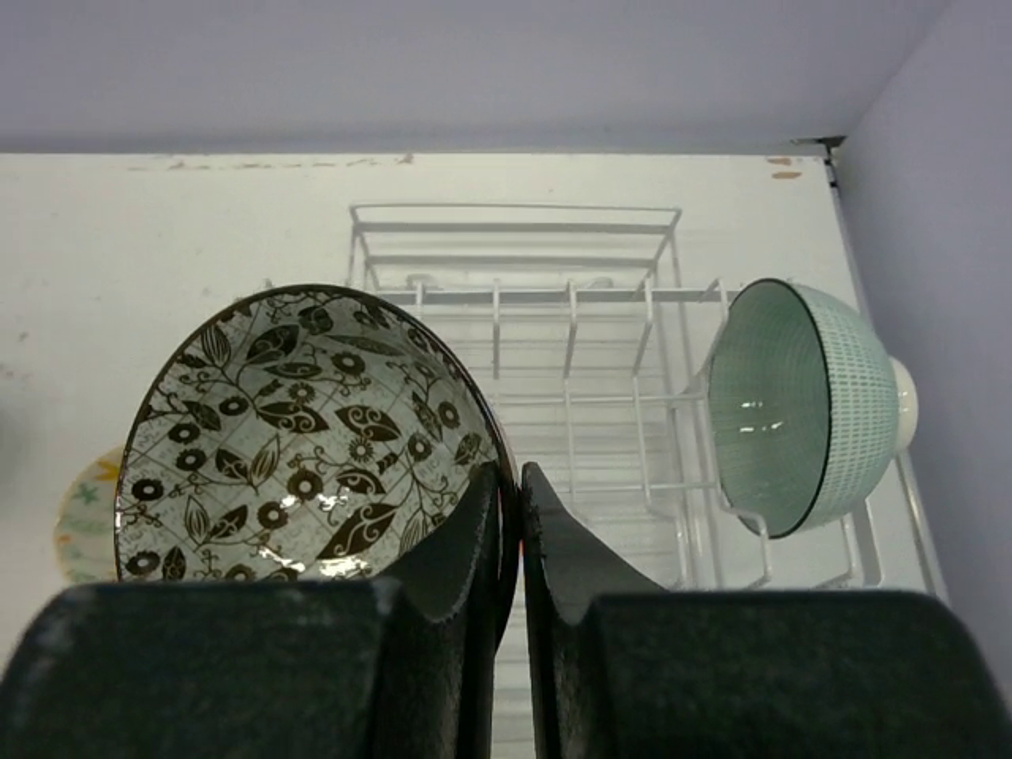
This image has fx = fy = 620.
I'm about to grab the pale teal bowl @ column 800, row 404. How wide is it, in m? Probably around 0.093 m.
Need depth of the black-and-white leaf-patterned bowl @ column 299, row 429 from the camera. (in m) 0.191 m.
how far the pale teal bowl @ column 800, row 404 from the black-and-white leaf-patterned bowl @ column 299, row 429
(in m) Approximately 0.218 m.
